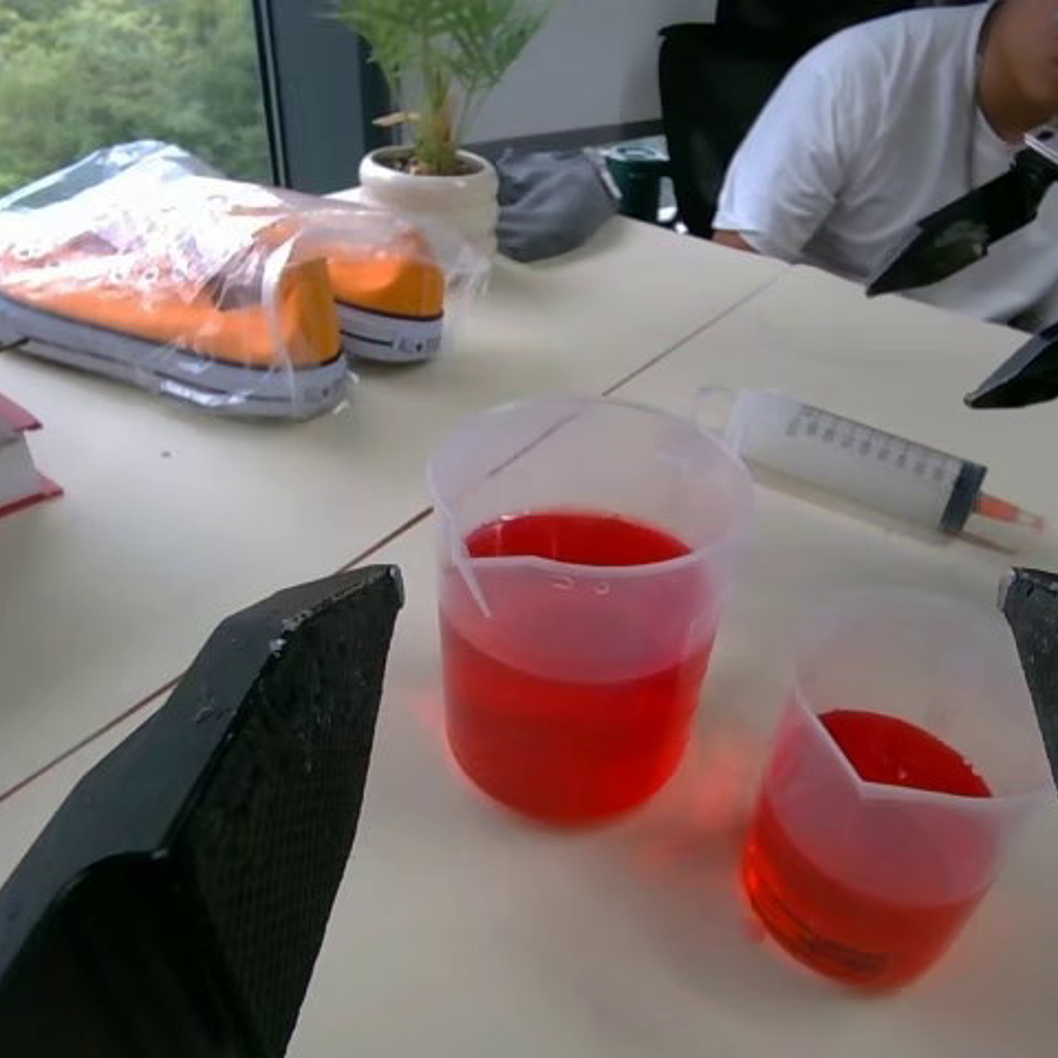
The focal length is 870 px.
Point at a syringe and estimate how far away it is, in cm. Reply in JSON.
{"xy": [915, 483], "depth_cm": 41.4}
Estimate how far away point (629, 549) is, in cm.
28.8
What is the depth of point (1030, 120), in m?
0.94
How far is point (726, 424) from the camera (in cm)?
48.7
